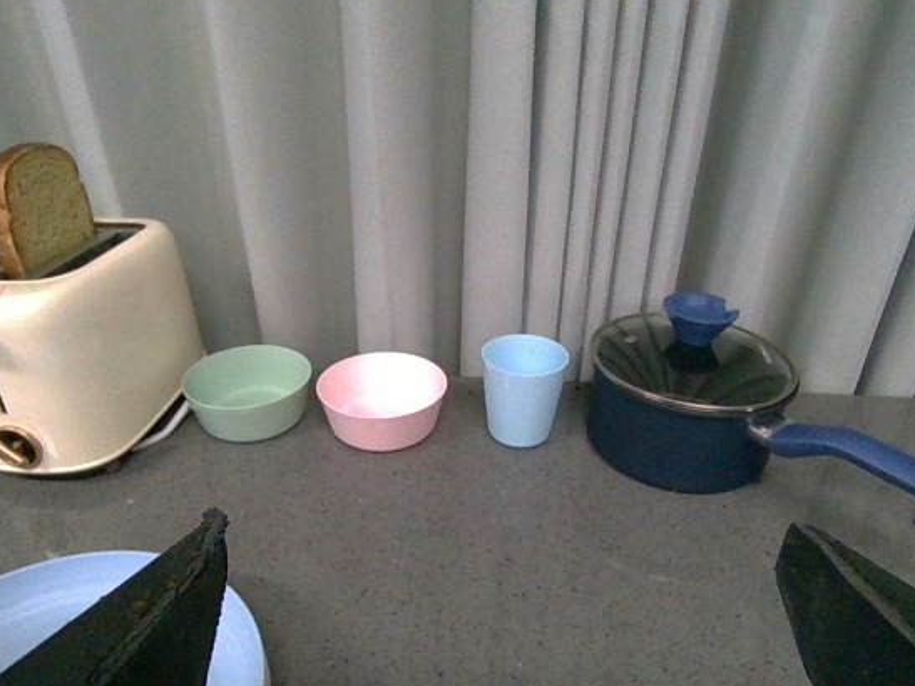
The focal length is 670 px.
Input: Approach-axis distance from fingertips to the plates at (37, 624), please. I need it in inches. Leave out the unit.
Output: 7.8
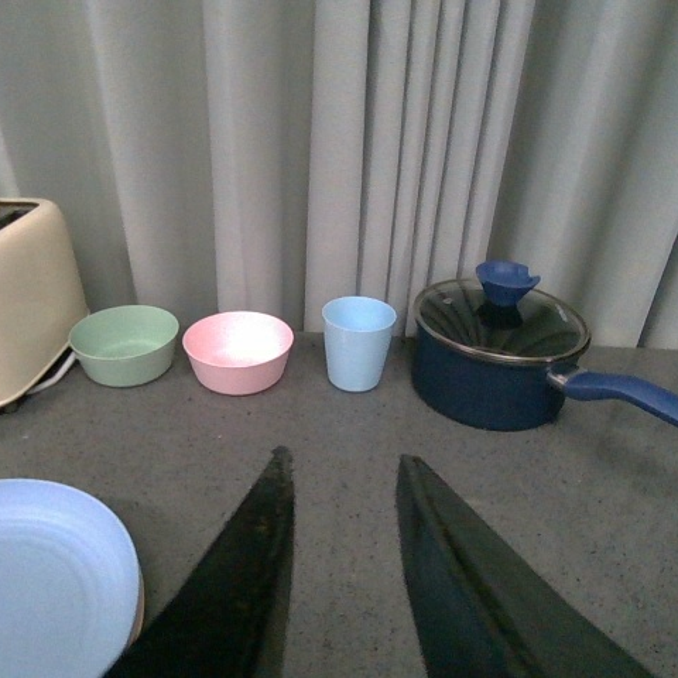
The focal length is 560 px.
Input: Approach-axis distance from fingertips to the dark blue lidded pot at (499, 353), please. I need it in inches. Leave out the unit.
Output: 14.0
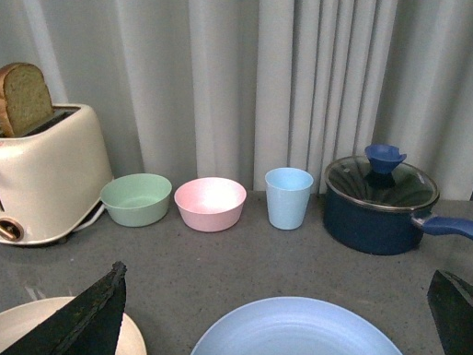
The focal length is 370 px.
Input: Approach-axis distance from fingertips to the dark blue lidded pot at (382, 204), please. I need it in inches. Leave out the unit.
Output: 14.1
